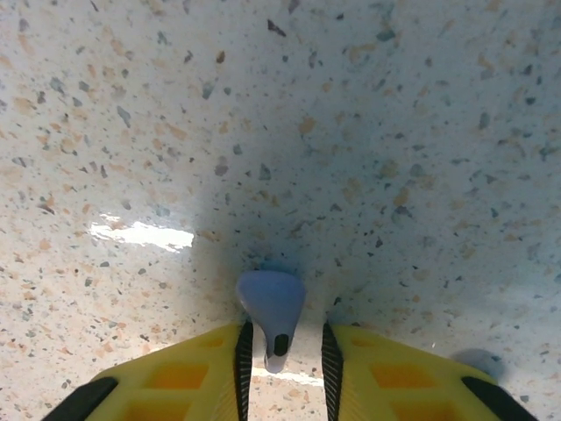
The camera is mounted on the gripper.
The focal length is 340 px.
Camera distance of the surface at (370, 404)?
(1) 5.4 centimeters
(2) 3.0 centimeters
(1) 5.4 centimeters
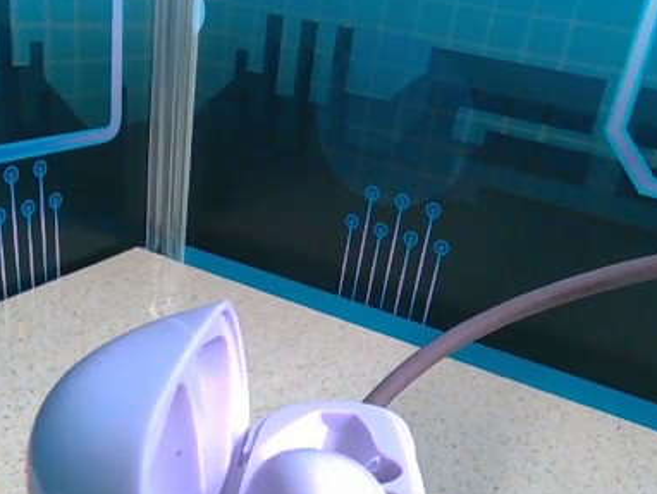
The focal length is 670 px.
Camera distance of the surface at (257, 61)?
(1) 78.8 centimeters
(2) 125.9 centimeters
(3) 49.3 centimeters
(1) 78.8 centimeters
